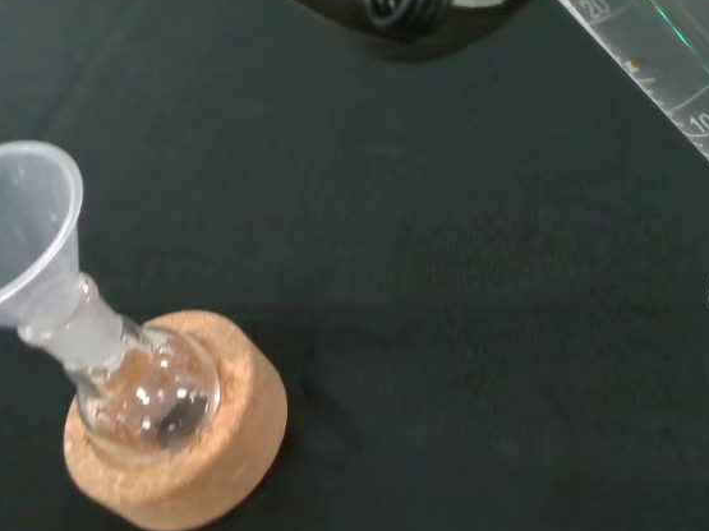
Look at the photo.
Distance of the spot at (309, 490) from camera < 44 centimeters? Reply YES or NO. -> YES
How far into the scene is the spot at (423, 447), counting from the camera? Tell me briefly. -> 27.5 centimeters from the camera.
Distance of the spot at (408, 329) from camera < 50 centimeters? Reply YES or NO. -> YES
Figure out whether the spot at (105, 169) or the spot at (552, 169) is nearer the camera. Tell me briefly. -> The spot at (552, 169), I think.
